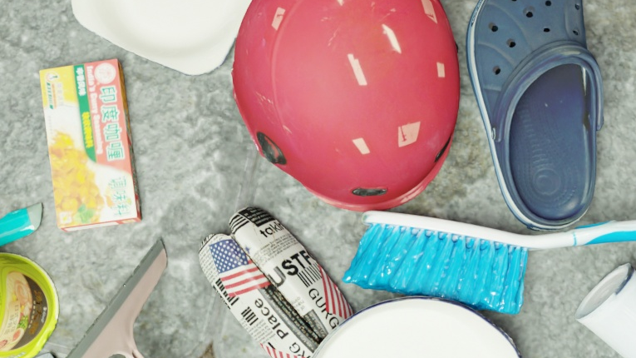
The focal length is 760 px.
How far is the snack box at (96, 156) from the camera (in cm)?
73.5
